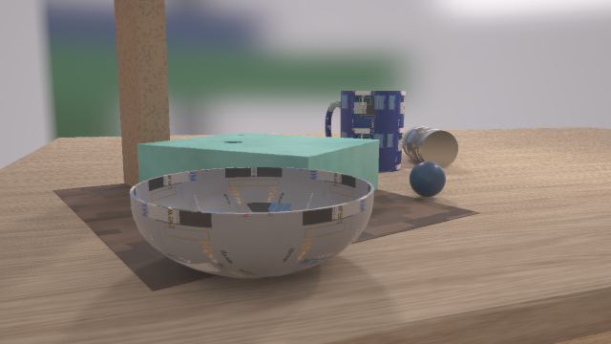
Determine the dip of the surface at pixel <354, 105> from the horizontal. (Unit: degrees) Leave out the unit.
90

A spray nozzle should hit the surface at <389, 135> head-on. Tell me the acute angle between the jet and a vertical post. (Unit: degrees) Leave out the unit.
89

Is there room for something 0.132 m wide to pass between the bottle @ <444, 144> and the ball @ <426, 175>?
Yes

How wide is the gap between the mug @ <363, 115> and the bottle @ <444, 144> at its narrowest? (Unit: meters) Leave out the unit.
0.031

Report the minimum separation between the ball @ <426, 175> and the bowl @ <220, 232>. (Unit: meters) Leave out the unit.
0.172

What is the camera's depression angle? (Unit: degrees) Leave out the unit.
9

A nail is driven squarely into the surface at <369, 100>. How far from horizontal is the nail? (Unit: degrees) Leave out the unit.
0

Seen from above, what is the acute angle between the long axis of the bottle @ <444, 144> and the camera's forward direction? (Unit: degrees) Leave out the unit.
4

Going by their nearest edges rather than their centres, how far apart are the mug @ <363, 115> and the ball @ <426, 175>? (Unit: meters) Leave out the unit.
0.150

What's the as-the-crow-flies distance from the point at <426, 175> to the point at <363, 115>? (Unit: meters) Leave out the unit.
0.202

